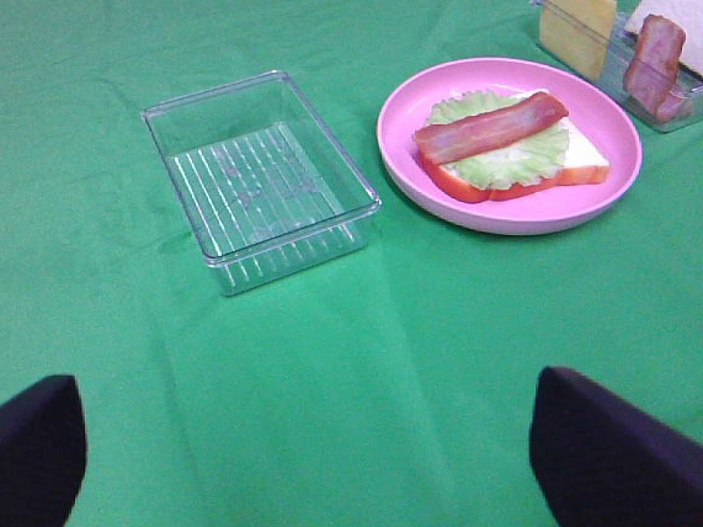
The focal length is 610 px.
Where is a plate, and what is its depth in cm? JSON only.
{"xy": [562, 207], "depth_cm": 47.9}
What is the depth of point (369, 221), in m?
0.445
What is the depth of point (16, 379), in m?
0.407
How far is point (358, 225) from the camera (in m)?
0.445
